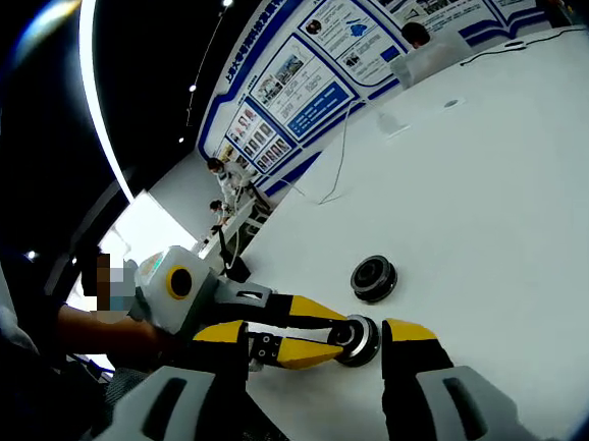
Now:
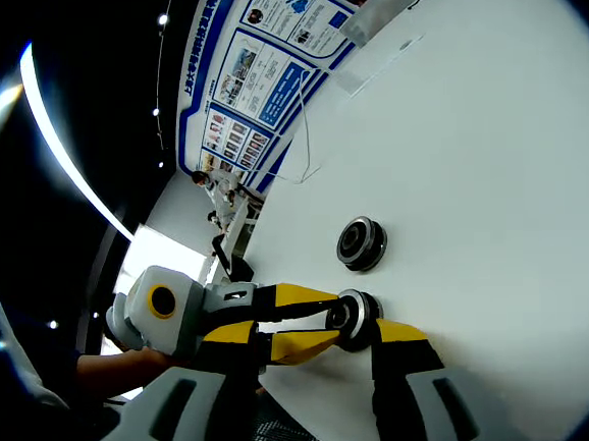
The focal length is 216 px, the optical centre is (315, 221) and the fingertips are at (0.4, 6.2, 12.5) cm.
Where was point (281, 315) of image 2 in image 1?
[290, 323]
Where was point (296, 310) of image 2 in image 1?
[306, 321]
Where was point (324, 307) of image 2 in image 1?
[332, 324]
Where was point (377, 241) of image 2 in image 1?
[389, 280]
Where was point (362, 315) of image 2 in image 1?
[366, 339]
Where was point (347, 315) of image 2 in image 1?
[352, 336]
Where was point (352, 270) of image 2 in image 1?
[360, 298]
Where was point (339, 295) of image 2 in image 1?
[348, 318]
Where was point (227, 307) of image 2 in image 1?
[238, 303]
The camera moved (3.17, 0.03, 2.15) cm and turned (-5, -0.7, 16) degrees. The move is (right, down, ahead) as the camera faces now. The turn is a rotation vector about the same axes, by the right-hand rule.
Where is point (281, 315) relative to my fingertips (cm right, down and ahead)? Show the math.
In image 1: (290, 323)
Lens distortion: too large to triangulate
Depth ≈ 15.2 cm
Right of the camera ≈ -2.5 cm
Down from the camera ≈ 7.1 cm
Offset = (right, down, depth) - fingertips = (-2.5, 7.1, 15.2) - (0.4, 6.2, 12.5) = (-2.9, 0.9, 2.7) cm
Between the fingers? no
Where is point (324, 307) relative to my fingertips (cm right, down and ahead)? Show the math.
In image 1: (332, 324)
Lens distortion: too large to triangulate
Depth ≈ 14.7 cm
Right of the camera ≈ 0.7 cm
Down from the camera ≈ 6.2 cm
Offset = (right, down, depth) - fingertips = (0.7, 6.2, 14.7) - (0.4, 6.2, 12.5) = (0.3, 0.0, 2.2) cm
Between the fingers? no
